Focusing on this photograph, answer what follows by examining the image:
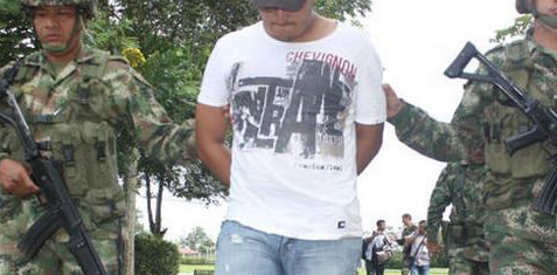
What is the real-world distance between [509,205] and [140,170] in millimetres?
7222

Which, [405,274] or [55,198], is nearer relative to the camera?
[55,198]

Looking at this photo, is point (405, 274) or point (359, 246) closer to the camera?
point (359, 246)

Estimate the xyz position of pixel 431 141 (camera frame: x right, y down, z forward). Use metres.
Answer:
(0.65, 0.01, 3.97)

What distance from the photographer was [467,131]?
13.9ft

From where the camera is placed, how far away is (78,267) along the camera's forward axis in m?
4.27

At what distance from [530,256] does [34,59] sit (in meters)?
2.54

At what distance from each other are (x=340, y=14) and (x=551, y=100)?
63.1 ft

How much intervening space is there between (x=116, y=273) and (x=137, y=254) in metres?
20.0

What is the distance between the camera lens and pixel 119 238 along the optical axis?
4.44m

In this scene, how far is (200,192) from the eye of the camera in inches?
1399

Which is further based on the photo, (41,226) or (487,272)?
(487,272)

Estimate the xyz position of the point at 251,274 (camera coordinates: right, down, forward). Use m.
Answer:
(-0.09, 0.45, 3.11)

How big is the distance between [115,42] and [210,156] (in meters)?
4.11

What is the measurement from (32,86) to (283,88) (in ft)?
5.62

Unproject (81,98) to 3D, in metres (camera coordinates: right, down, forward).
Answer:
(-0.92, -0.18, 4.45)

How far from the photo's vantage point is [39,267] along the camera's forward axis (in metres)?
4.31

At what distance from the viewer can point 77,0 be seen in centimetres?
448

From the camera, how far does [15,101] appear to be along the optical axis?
443 cm

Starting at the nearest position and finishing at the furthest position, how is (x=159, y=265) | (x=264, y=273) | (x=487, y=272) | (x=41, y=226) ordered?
(x=264, y=273) < (x=41, y=226) < (x=487, y=272) < (x=159, y=265)

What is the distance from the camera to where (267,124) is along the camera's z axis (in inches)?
129

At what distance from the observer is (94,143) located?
4434 millimetres

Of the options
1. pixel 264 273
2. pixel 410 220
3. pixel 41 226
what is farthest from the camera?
pixel 410 220
